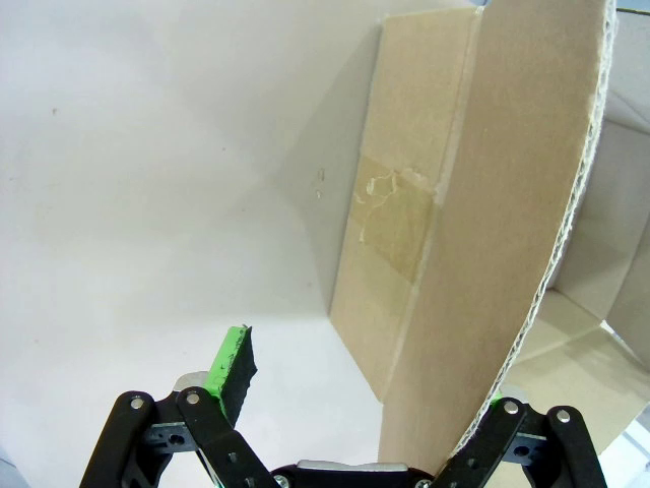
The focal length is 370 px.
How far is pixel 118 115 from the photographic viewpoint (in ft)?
0.637

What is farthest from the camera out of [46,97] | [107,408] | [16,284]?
[107,408]

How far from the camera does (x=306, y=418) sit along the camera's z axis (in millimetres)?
378

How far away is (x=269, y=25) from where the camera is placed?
8.04 inches

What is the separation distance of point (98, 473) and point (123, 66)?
0.705 feet

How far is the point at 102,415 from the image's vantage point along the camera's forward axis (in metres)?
0.279

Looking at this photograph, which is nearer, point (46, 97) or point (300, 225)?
point (46, 97)

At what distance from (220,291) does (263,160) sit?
10.5 cm

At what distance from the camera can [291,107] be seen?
0.234 metres

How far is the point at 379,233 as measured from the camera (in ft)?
0.758

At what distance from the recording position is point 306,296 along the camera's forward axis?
12.03 inches

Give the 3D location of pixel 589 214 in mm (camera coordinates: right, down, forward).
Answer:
(332, -45, 380)

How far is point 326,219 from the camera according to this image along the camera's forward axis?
281mm

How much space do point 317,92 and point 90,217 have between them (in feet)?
0.579

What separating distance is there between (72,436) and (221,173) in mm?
309

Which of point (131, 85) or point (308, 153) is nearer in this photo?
point (131, 85)

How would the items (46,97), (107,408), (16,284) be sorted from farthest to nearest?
(107,408) → (16,284) → (46,97)

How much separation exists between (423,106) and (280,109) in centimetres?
10.0

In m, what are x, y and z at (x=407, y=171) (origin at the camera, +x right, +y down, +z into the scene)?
(0.045, -0.043, 0.195)

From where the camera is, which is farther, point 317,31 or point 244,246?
point 244,246

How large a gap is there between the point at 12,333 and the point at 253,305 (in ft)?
0.696

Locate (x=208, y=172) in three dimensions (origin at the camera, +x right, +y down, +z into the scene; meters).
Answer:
(-0.078, -0.051, 0.233)

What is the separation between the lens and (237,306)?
285 mm
